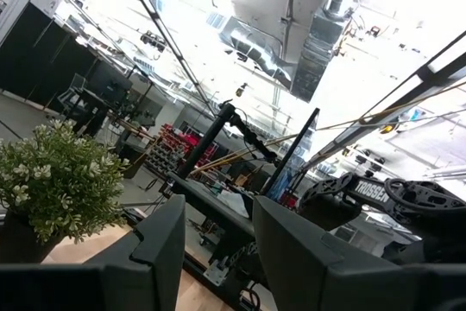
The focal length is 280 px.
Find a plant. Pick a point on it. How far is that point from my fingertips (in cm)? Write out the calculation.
Where the fingertips would meet: pixel (220, 207), depth ~ 11.0 cm
Plant: pixel (53, 176), depth ~ 34.9 cm
Ahead = object depth - fingertip depth = 34.9 - 11.0 = 23.9 cm
Right of the fingertips ~ -18.8 cm
Down from the fingertips ~ 0.4 cm
Distance = sqrt(ahead**2 + right**2 + down**2) = sqrt(23.9**2 + (-18.8)**2 + 0.4**2) = 30.4 cm
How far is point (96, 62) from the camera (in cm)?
435.1
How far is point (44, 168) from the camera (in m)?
0.336
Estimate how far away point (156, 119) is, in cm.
480.6
